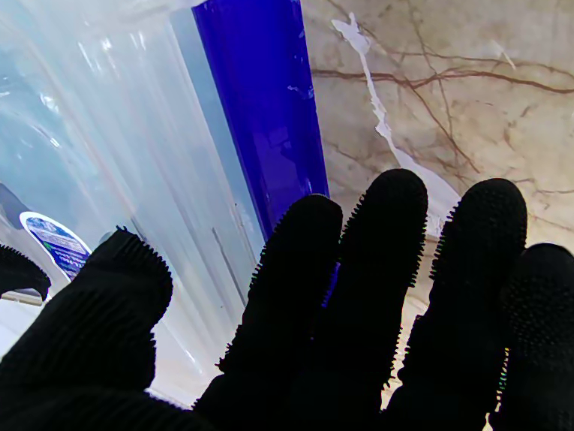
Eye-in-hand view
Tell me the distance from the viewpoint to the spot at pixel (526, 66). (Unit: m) I'd estimate 0.105 meters.
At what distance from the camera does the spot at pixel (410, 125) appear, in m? 0.132 meters or so.
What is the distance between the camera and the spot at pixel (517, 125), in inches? It's roughly 4.5 inches from the lens.
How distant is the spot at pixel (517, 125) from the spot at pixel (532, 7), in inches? Roughly 1.2 inches.
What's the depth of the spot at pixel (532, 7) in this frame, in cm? The depth is 9.7 centimeters.
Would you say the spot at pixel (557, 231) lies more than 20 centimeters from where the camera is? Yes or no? No
